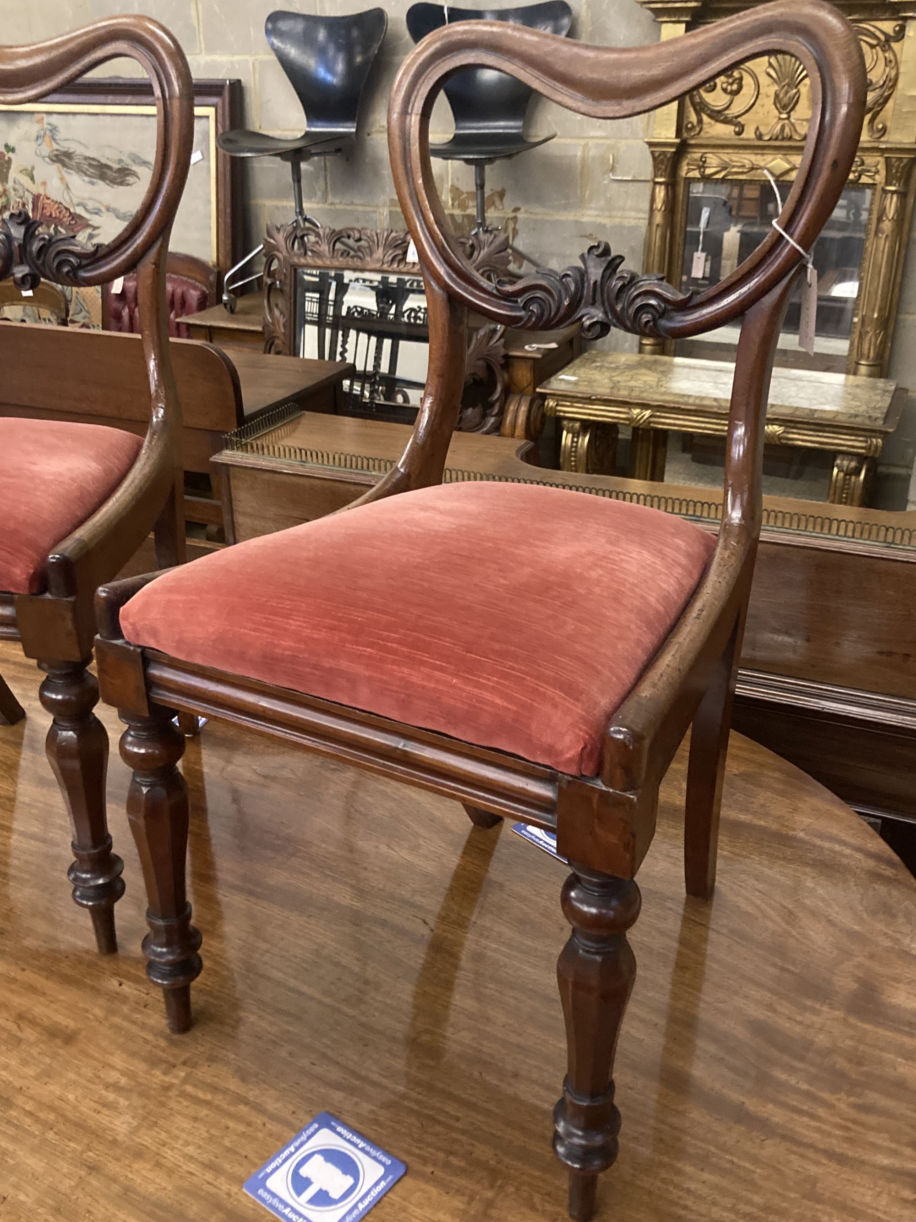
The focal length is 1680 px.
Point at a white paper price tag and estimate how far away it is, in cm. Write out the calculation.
Position in the image: (809, 309)
Opposite edges: (806, 351), (810, 264)
Apparent size = √((810 - 806)² + (351 - 264)²) = 87 px
Real size ≈ 8.7 cm
Distance from the camera = focal length · real size / apparent size = 1680 · 8.7 / 87 = 168.0 cm
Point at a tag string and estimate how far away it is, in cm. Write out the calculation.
Position in the image: (779, 226)
Opposite edges: (764, 171), (809, 266)
Apparent size = √((809 - 764)² + (266 - 171)²) = 105 px
Real size ≈ 9.8 cm
Distance from the camera = focal length · real size / apparent size = 1680 · 9.8 / 105 = 156.8 cm
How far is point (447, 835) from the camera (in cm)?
195.8
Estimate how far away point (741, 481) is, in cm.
163.6
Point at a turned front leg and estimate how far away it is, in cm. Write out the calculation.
Position in the image: (163, 857)
Opposite edges: (153, 710), (180, 1030)
Apparent size = √((180 - 153)² + (1030 - 710)²) = 321 px
Real size ≈ 30.0 cm
Distance from the camera = focal length · real size / apparent size = 1680 · 30.0 / 321 = 157.0 cm
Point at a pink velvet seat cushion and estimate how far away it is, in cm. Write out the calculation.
Position in the image: (444, 610)
Opposite edges: (121, 615), (688, 600)
Apparent size = √((688 - 121)² + (615 - 600)²) = 567 px
Real size ≈ 48.7 cm
Distance from the camera = focal length · real size / apparent size = 1680 · 48.7 / 567 = 144.3 cm
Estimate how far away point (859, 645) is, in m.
2.104
